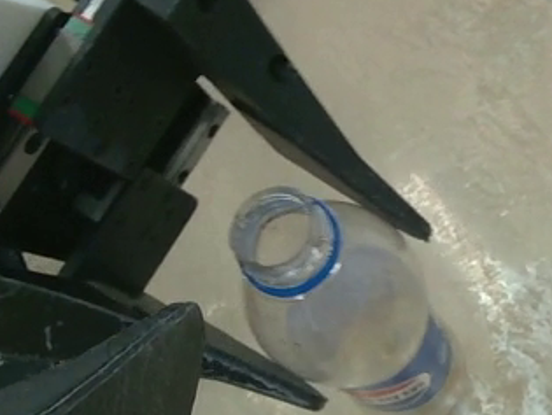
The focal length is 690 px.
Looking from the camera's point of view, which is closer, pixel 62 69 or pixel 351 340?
pixel 62 69

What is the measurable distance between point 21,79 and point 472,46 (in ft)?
1.178

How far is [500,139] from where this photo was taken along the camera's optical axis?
433mm

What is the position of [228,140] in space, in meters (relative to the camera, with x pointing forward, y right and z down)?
(0.503, -0.032, -0.047)

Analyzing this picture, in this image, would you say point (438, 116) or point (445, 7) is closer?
point (438, 116)

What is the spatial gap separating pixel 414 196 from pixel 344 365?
23.1 cm

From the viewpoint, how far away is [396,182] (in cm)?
44.5

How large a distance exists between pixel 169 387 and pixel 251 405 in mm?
291

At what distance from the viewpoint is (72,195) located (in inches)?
8.46

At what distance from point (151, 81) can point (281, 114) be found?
0.120 feet

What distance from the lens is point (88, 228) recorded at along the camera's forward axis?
0.219 m

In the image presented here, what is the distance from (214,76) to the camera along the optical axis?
193 mm

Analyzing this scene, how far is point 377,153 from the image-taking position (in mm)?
458

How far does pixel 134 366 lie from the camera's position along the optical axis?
11.7cm

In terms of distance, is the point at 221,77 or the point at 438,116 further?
the point at 438,116

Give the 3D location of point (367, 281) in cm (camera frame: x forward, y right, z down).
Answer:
(21.3, 2.8, 2.3)

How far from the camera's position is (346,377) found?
22.8cm

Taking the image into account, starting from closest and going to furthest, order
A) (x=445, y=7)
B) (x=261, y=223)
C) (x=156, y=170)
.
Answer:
(x=261, y=223), (x=156, y=170), (x=445, y=7)

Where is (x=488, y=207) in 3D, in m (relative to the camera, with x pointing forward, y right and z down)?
(0.416, 0.132, 0.000)

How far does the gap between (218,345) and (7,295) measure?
67 mm

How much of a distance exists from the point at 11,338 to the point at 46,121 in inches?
2.16

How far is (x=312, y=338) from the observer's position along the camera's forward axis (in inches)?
8.45

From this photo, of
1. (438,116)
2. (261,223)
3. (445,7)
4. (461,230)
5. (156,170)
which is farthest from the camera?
(445,7)
